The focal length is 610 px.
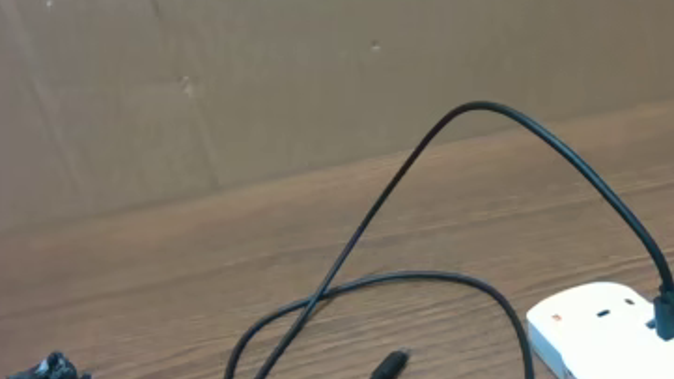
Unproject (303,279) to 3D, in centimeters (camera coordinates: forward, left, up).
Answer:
(46.8, 2.4, -6.8)

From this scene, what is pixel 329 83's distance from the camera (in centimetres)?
60.9

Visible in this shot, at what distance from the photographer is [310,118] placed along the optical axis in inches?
24.61

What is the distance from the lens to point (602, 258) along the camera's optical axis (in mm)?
395

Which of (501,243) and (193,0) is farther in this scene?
(193,0)

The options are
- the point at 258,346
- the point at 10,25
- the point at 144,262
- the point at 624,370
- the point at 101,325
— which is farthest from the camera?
the point at 10,25

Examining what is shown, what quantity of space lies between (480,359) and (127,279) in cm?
32.4

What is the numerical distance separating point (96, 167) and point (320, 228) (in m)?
0.276

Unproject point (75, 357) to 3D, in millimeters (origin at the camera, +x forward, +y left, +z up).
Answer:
(453, 185, -120)

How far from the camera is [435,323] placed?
383 mm

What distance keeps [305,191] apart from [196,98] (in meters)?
0.146

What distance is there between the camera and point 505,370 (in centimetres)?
33.4

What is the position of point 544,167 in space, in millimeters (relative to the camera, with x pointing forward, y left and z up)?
(529, -187, 20)

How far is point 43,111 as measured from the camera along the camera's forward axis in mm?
636

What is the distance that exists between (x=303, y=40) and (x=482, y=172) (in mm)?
215

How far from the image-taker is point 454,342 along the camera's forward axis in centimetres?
36.5

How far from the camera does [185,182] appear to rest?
66.2 cm

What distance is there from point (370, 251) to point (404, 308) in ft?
0.271

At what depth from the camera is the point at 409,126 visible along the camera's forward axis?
2.045 feet

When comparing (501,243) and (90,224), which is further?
(90,224)

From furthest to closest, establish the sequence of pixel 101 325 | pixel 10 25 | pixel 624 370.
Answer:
pixel 10 25, pixel 101 325, pixel 624 370

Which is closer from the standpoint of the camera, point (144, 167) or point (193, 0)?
point (193, 0)

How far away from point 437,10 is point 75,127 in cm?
38.5
